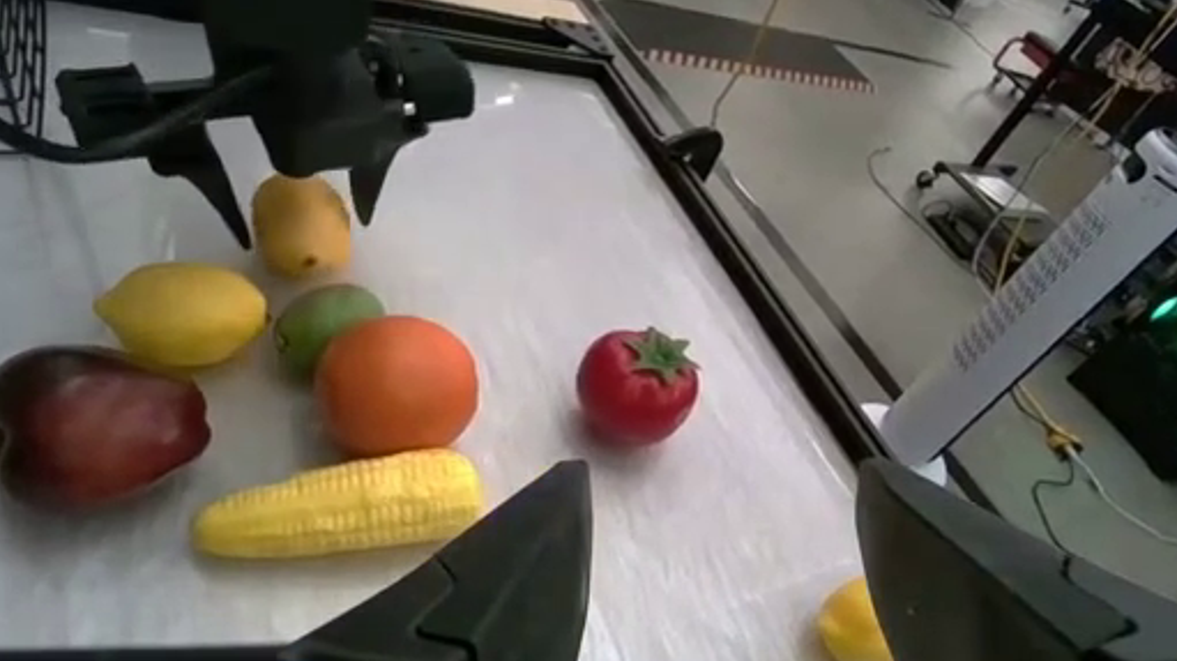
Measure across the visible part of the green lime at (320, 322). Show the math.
Physical span ≈ 5.4 cm
Edges: (280, 358), (360, 288)
Span in pixels = √((360 − 280)² + (358 − 288)²) = 106 px
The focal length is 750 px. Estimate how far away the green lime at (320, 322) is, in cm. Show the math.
Distance from the camera = focal length × physical span / span in pixels = 750 × 5.4 / 106 = 38.2 cm
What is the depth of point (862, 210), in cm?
293.2
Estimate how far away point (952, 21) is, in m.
5.314
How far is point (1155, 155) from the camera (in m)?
1.315
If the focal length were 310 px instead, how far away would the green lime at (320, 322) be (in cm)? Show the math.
Distance from the camera = focal length × physical span / span in pixels = 310 × 5.4 / 106 = 15.8 cm
